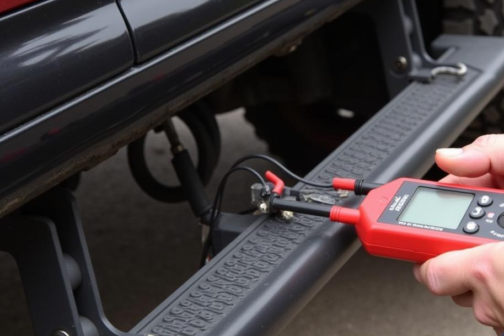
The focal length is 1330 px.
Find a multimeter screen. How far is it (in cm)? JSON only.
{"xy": [437, 208], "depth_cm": 100.5}
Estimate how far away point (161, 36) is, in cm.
98.2
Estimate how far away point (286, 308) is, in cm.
98.7
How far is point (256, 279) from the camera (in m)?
0.995
